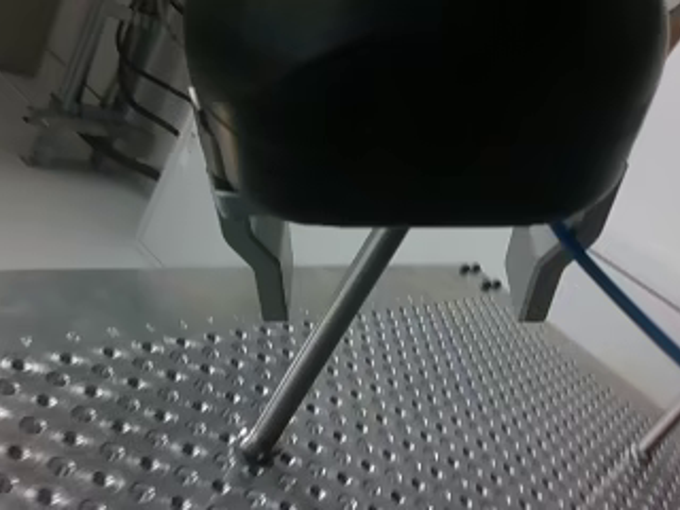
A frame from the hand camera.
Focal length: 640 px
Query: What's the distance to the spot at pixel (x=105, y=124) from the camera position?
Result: Around 195.3 centimetres.
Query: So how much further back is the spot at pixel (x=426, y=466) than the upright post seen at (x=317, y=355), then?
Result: Around 7.5 centimetres.
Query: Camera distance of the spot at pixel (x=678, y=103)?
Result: Around 120.4 centimetres.
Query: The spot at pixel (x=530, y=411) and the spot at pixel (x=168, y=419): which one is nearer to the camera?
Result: The spot at pixel (x=168, y=419).
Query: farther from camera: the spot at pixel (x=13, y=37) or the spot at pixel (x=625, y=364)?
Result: The spot at pixel (x=13, y=37).
